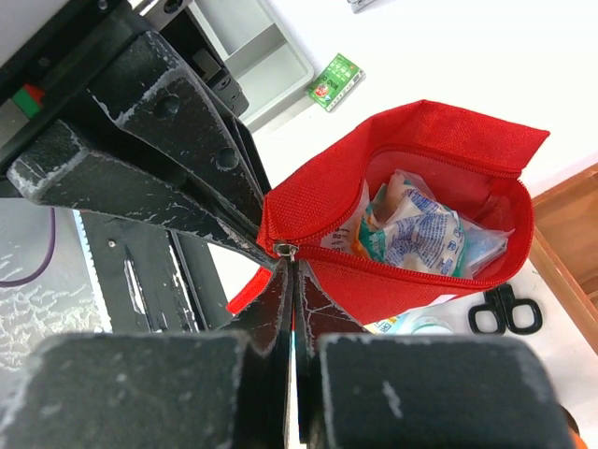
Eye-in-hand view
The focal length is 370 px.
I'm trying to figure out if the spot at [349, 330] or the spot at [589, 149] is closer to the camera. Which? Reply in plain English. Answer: Of the spot at [349, 330] and the spot at [589, 149], the camera is closer to the spot at [349, 330].
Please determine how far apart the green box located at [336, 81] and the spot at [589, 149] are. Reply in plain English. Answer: The distance from the green box located at [336, 81] to the spot at [589, 149] is 255 millimetres.
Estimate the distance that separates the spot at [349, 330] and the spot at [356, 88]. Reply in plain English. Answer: Taking depth into account, the spot at [349, 330] and the spot at [356, 88] are 383 millimetres apart.
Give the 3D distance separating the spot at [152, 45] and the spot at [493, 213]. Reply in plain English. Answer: From the spot at [152, 45] to the spot at [493, 213] it is 202 millimetres.
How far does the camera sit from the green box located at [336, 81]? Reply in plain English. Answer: The camera's distance to the green box located at [336, 81] comes out to 401 millimetres.
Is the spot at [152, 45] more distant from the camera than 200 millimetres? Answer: no
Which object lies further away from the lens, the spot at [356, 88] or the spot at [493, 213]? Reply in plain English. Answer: From the camera's viewpoint, the farther of the spot at [356, 88] and the spot at [493, 213] is the spot at [356, 88].
